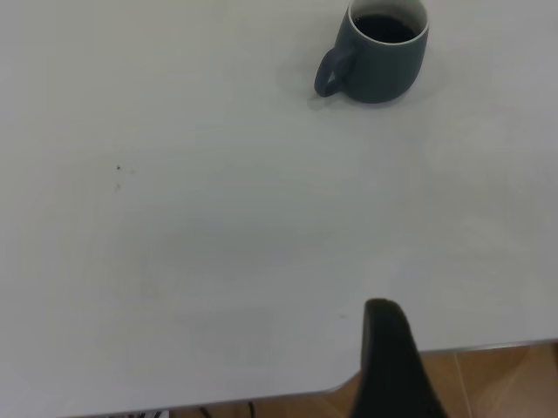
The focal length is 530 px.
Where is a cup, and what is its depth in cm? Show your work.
Location: (372, 70)
Opposite edges: (335, 43), (422, 56)
Apparent span = sqrt((422 - 335)^2 + (56 - 43)^2) = 88 px
Real span ≈ 8.8 cm
Distance from the camera = focal length * real span / apparent span = 530 * 8.8 / 88 = 53.0 cm
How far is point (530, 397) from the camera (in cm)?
146.8
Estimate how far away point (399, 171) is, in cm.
55.7
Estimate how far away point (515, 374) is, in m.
1.492
